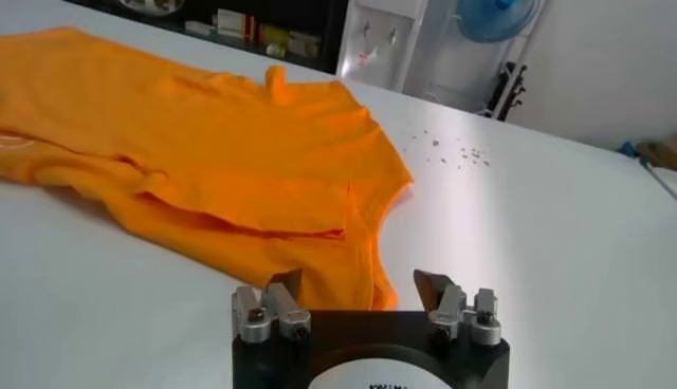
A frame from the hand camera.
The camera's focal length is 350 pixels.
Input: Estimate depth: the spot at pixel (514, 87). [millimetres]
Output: 1638 mm
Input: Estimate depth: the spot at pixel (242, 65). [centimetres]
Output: 55.0 cm
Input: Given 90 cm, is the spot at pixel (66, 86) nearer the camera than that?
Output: yes
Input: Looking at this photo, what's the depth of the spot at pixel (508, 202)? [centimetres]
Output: 38.2 cm
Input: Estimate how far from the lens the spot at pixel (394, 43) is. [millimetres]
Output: 1419 mm
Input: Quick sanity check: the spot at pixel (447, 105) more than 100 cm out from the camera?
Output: yes
